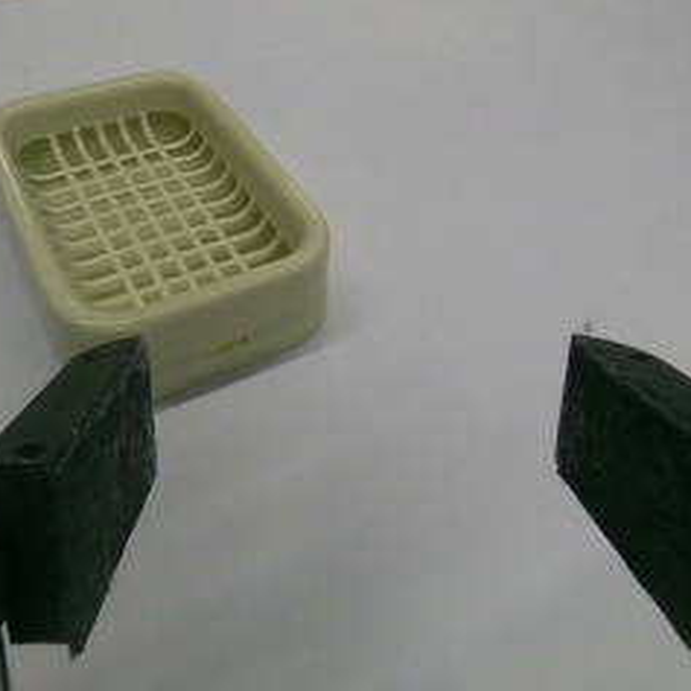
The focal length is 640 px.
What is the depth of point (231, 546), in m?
0.158
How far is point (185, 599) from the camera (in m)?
0.149
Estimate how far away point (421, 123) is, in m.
0.291
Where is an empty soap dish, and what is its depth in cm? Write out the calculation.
Location: (155, 228)
Edge pixels: (33, 273), (285, 172)
Size in the image = sqrt((285 - 33)^2 + (273 - 172)^2) = 271 px
Real size: about 8.4 cm
Depth = focal length * real size / size in the image = 640 * 8.4 / 271 = 19.8 cm
